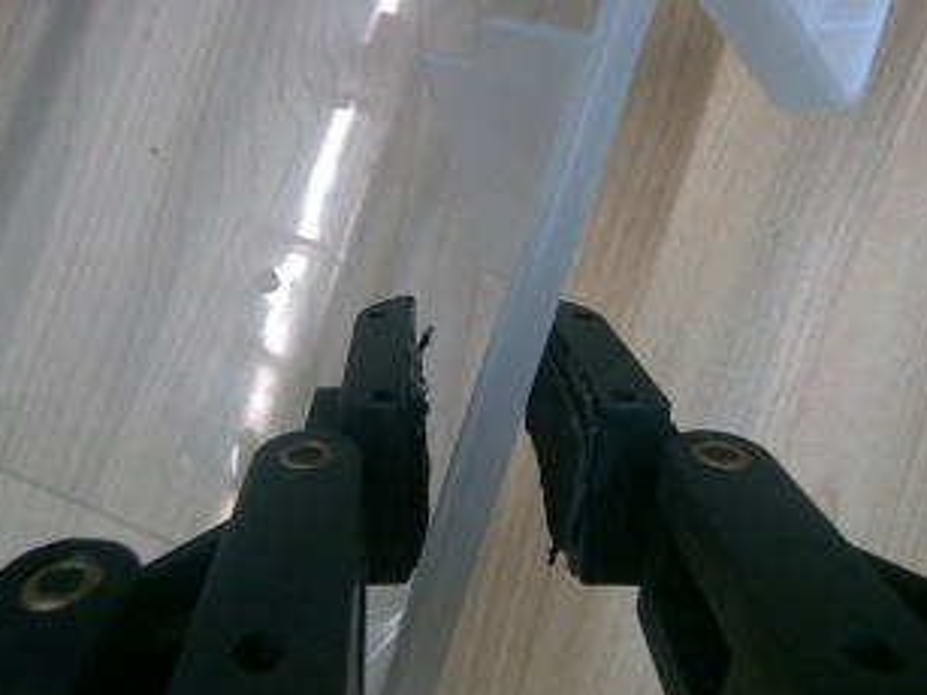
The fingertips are 5.1 centimetres off the table.
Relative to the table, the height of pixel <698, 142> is 0.0 centimetres.
